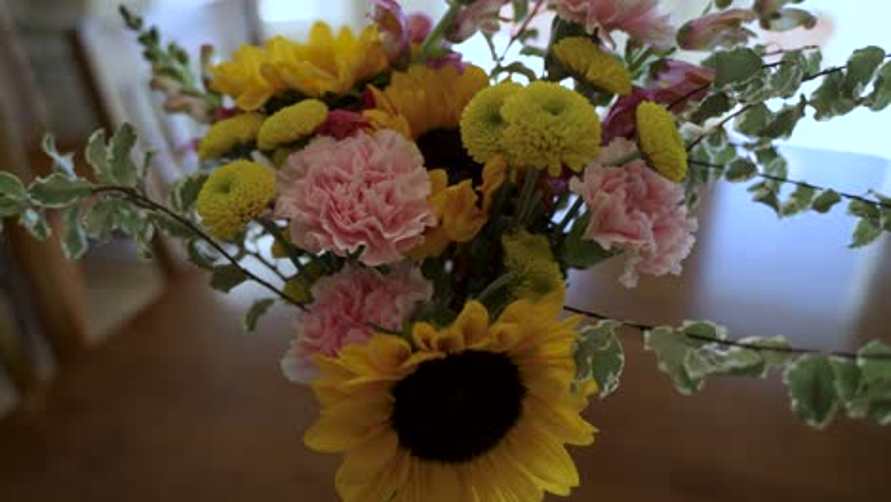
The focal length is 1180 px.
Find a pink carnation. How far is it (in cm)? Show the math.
Location: (356, 196)
Edge pixels: (278, 193), (425, 200)
Span in pixels = √((425 − 278)² + (200 − 193)²) = 147 px
Real span ≈ 6.0 cm
Depth = focal length × real span / span in pixels = 1180 × 6.0 / 147 = 48.2 cm
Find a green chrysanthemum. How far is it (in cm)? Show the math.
Location: (549, 128)
Edge pixels: (501, 113), (598, 143)
Span in pixels = √((598 − 501)² + (143 − 113)²) = 102 px
Real span ≈ 4.0 cm
Depth = focal length × real span / span in pixels = 1180 × 4.0 / 102 = 46.3 cm
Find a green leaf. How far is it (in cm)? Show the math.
Location: (600, 356)
Edge pixels: (598, 324), (602, 398)
Span in pixels = √((602 − 598)² + (398 − 324)²) = 74 px
Real span ≈ 2.9 cm
Depth = focal length × real span / span in pixels = 1180 × 2.9 / 74 = 46.2 cm
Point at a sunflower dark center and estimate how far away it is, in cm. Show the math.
Location: (457, 405)
Edge pixels: (396, 432), (518, 379)
Span in pixels = √((518 − 396)² + (432 − 379)²) = 133 px
Real span ≈ 5.7 cm
Depth = focal length × real span / span in pixels = 1180 × 5.7 / 133 = 50.6 cm
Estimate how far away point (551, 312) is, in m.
0.480
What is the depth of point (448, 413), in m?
0.510
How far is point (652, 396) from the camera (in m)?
0.741
